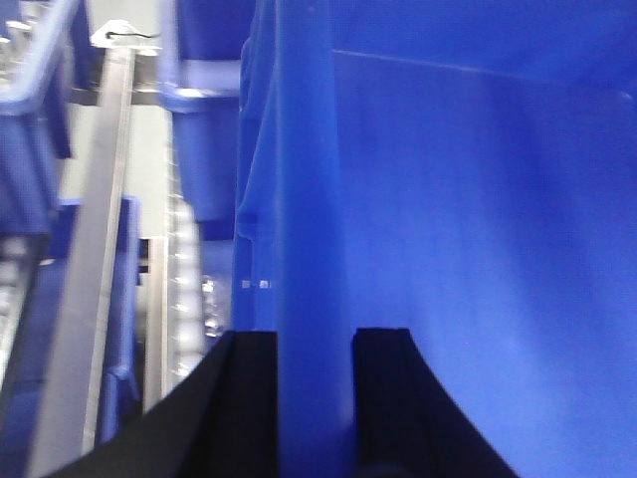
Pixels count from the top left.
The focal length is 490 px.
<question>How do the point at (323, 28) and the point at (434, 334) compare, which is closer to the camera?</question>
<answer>The point at (323, 28)</answer>
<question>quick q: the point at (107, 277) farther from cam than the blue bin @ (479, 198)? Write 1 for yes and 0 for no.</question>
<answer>1</answer>
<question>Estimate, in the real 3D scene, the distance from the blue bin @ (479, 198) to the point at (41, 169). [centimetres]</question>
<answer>Approx. 40.4 cm</answer>
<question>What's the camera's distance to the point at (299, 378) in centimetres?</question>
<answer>Approx. 8.4 cm</answer>
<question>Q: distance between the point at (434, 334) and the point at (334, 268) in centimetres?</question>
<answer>Approx. 19.4 cm</answer>
